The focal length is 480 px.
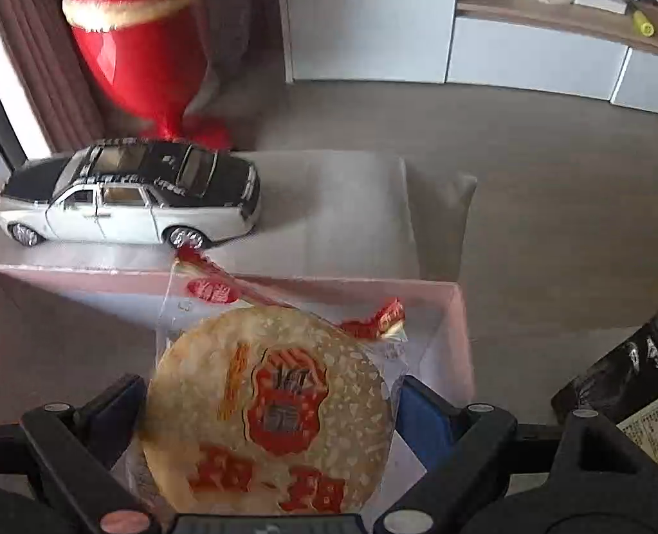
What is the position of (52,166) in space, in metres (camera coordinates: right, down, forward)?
(-0.167, -0.062, 0.253)

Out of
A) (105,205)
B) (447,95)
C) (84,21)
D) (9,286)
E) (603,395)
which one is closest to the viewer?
(9,286)

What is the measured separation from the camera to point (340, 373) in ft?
0.38

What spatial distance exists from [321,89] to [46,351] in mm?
1205

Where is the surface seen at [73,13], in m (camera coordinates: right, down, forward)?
(-0.424, -0.443, 0.653)

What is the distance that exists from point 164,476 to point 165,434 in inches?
0.41

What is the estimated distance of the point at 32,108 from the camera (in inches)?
31.94

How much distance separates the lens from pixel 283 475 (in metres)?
0.10

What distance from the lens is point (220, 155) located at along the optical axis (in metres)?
0.26

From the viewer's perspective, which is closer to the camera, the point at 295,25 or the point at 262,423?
the point at 262,423

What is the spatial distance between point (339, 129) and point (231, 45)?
0.41 metres

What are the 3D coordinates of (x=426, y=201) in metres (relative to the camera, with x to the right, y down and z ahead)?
(0.063, -0.042, 0.303)

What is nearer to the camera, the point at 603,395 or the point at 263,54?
the point at 603,395

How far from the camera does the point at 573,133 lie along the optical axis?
3.981 ft

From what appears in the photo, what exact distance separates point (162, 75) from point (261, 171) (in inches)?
24.55

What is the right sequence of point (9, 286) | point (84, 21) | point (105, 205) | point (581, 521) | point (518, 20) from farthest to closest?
point (518, 20) → point (84, 21) → point (105, 205) → point (9, 286) → point (581, 521)

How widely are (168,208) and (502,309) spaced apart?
792 mm

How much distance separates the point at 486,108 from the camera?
4.082 feet

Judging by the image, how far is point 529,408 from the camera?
12.68 inches

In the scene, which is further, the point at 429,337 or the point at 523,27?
the point at 523,27

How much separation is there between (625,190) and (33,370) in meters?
1.33

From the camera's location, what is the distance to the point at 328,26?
1150 millimetres

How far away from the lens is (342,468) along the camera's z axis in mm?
107
